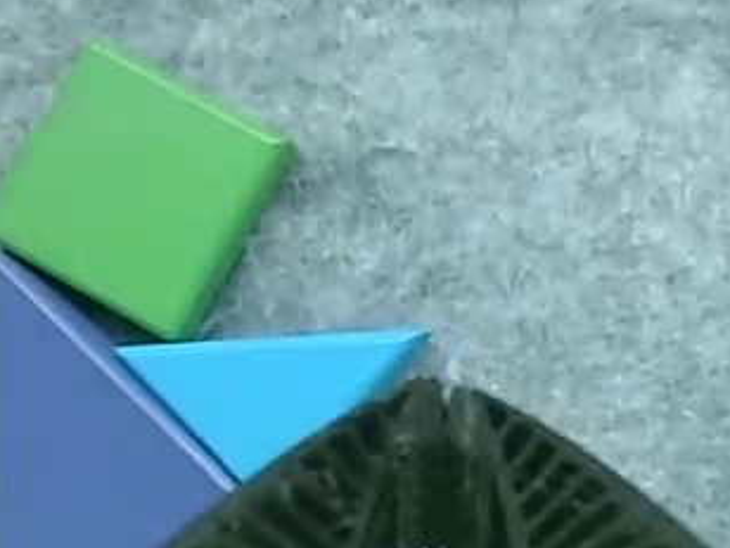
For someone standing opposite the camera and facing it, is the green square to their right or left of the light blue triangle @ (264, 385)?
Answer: right
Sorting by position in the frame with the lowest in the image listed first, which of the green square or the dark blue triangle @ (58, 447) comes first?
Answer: the dark blue triangle
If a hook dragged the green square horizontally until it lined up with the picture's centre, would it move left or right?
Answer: right
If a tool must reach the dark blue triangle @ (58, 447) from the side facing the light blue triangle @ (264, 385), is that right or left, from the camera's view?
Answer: right
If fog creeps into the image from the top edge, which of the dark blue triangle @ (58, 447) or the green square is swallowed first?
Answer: the green square
